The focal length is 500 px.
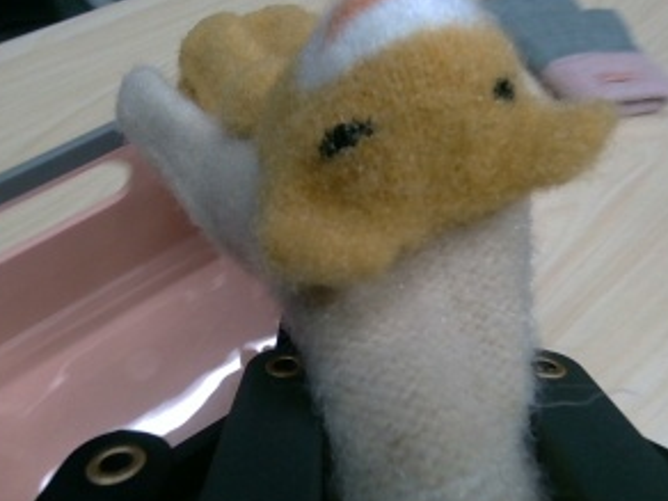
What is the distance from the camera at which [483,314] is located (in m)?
0.066

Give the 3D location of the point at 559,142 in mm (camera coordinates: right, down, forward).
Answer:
(27, -13, 60)

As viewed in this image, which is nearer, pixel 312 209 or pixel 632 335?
pixel 312 209

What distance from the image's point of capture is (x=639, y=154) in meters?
0.338

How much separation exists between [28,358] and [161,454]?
0.225 metres

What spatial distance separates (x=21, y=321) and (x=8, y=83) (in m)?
0.202

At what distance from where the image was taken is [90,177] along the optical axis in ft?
1.017

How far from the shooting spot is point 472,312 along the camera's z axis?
66 mm

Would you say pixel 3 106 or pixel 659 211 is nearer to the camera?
pixel 659 211

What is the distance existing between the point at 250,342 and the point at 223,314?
22 mm

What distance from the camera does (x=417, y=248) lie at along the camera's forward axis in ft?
0.211

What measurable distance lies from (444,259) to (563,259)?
25.5 cm

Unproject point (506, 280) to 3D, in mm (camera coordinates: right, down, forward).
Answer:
(24, 4, 68)

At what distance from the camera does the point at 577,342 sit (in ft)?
0.859

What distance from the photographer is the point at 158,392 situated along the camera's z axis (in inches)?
9.46

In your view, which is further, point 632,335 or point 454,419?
point 632,335

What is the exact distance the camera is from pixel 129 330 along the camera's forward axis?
0.841 feet

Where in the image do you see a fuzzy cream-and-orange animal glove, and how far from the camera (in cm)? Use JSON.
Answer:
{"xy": [406, 188], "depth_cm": 6.0}
